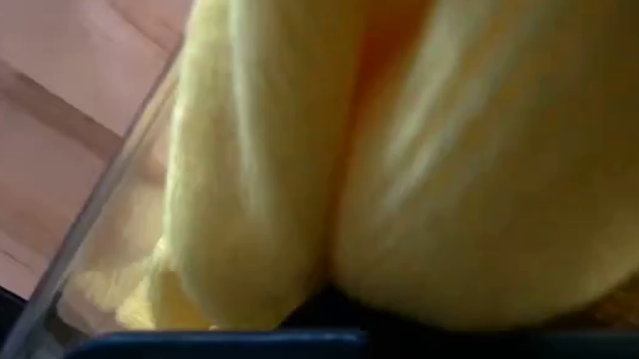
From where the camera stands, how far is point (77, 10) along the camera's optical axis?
0.128 meters

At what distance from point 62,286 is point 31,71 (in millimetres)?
86

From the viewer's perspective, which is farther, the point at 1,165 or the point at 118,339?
the point at 1,165

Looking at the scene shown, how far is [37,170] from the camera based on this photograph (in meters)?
0.151

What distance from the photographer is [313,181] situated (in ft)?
0.211

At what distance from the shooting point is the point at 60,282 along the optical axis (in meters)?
0.170

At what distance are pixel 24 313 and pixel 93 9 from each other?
0.437ft

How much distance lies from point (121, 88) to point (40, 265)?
0.085m

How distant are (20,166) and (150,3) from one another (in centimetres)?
7.9

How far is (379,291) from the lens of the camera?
0.199 feet

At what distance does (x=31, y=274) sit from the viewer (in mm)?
169

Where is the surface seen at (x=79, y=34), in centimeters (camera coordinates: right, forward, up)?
(-7.4, 13.0, 4.5)

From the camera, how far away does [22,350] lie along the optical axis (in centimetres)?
18.5

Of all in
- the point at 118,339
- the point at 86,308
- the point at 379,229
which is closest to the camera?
the point at 118,339

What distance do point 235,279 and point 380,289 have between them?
25mm

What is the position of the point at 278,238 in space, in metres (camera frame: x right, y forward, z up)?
(-0.007, 0.066, -0.010)

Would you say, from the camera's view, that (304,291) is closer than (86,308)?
Yes

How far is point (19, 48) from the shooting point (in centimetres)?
13.5

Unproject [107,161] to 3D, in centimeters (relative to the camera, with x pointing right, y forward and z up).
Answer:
(-7.4, 14.6, 0.6)

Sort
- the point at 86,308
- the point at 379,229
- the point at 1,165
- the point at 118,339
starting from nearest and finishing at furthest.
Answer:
the point at 118,339 → the point at 379,229 → the point at 1,165 → the point at 86,308

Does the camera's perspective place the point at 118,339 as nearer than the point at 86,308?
Yes

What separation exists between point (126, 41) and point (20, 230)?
3.52 inches

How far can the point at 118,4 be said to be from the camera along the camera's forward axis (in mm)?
125
